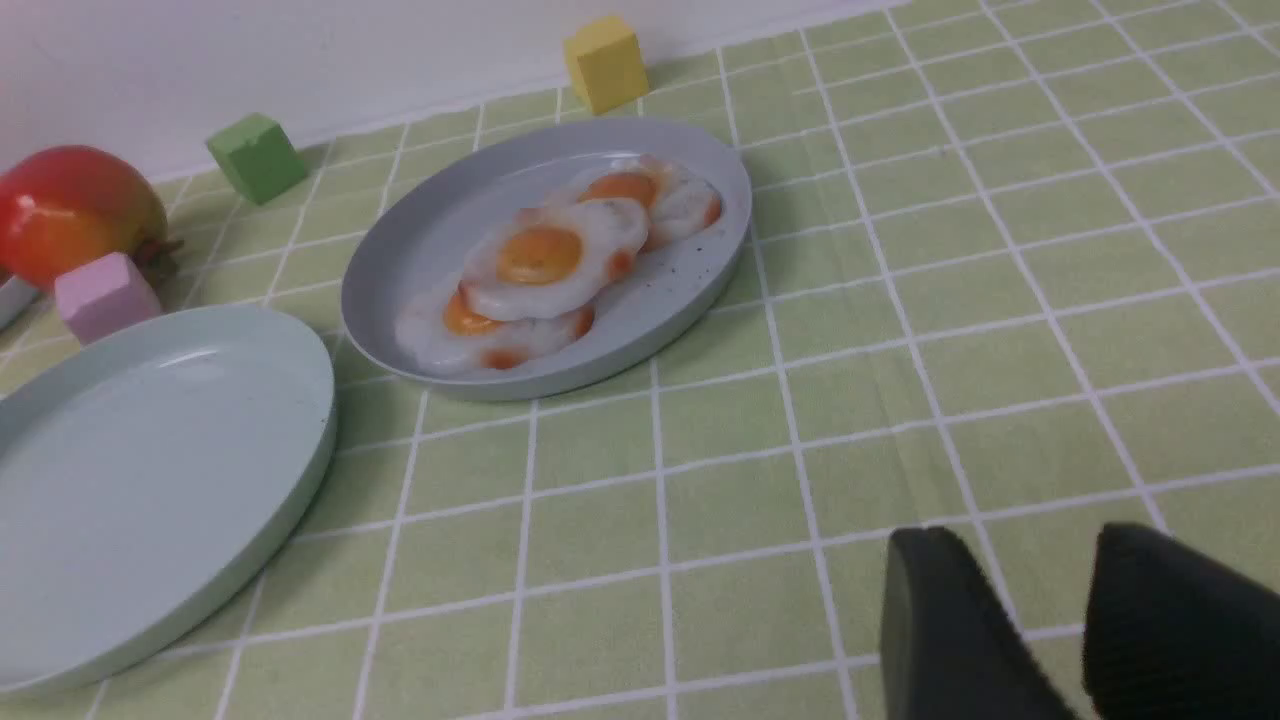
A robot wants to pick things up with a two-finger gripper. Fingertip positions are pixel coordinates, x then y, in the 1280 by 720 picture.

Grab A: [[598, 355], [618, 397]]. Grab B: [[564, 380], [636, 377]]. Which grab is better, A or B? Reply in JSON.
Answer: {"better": "A", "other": "finger_hits_object"}

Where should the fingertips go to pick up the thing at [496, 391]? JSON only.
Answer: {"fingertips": [[590, 351], [612, 407]]}

